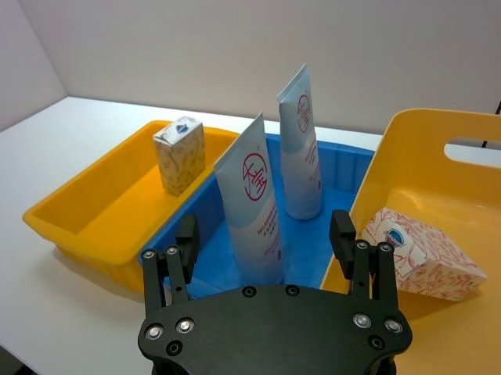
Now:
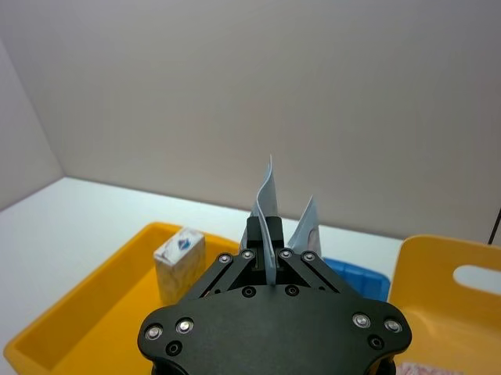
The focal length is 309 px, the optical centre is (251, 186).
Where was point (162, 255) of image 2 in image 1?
[161, 137]
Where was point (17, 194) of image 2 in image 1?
[23, 112]
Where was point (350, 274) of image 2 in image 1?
[343, 153]
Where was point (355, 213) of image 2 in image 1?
[354, 112]
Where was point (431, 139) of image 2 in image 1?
[436, 17]
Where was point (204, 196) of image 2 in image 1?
[205, 105]
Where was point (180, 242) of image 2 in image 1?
[178, 127]
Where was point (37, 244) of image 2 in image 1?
[46, 152]
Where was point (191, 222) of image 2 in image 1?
hidden
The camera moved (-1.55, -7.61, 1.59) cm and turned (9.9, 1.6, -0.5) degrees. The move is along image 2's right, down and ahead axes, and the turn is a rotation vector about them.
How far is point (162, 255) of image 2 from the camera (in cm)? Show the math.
Same point in image 1: (161, 137)
Lens distortion: small
Corrected for the turn = (161, 137) rotated by (-9.9, -1.6, 0.5) degrees = (153, 190)
Shift in y = 190 - 255 = -65 px
Pixels from centre = 190 - 186 = 4 px
Depth = (focal length * move down - pixels from centre * move ahead) / shift = (309 * (-7.61) - 4 * 1.59) / (-65) = (-2351.49 - 6.36) / (-65) = -2357.85 / (-65) = 36.3 cm
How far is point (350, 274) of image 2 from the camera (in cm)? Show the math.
Same point in image 1: (343, 153)
Lens distortion: small
Corrected for the turn = (343, 153) rotated by (-9.9, -1.6, 0.5) degrees = (333, 207)
Shift in y = 207 - 274 = -67 px
Pixels from centre = 207 - 186 = 21 px
Depth = (focal length * move down - pixels from centre * move ahead) / shift = (309 * (-7.61) - 21 * 1.59) / (-67) = (-2351.49 - 33.39) / (-67) = -2384.88 / (-67) = 35.6 cm
